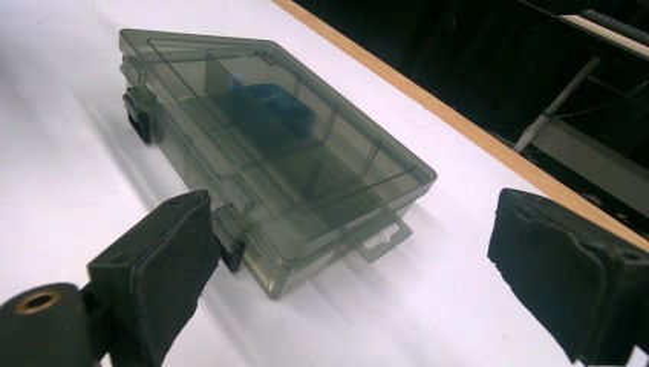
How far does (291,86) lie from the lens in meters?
0.299

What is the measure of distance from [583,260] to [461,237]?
0.689 feet

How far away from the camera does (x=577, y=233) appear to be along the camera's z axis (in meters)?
0.067

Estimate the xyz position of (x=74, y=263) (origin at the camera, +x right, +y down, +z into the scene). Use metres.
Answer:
(-0.123, 0.040, 0.163)

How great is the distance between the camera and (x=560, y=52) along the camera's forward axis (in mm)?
1631

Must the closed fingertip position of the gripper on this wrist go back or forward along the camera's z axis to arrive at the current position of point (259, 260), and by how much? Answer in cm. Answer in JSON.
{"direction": "forward", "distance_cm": 5.9}

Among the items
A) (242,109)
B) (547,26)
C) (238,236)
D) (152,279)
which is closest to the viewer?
(152,279)

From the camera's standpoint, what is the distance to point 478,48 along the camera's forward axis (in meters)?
1.825

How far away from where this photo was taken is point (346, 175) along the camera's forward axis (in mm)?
272

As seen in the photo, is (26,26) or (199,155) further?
(26,26)

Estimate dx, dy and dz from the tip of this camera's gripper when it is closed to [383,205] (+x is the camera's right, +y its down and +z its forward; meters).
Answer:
(0.026, 0.007, 0.084)

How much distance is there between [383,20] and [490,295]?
1434 millimetres

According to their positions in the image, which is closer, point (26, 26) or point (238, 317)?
point (238, 317)

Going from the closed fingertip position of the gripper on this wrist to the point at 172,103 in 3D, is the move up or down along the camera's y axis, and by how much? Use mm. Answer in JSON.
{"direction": "up", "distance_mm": 54}

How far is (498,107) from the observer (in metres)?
1.912

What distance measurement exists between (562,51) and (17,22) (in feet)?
6.669

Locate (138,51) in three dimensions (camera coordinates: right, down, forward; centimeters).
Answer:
(-12.3, -8.8, 22.0)

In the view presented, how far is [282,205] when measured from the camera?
22.8cm

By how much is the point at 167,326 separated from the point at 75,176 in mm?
179

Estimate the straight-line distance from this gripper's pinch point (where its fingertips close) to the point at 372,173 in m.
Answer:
0.156

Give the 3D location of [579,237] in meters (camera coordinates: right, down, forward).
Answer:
(0.051, 0.011, 0.066)

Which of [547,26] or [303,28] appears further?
[547,26]

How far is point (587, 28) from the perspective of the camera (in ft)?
2.938

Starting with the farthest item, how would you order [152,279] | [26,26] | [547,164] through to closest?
[547,164], [26,26], [152,279]

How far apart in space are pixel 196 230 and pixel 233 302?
10.7cm

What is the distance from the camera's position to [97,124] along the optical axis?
0.234 m
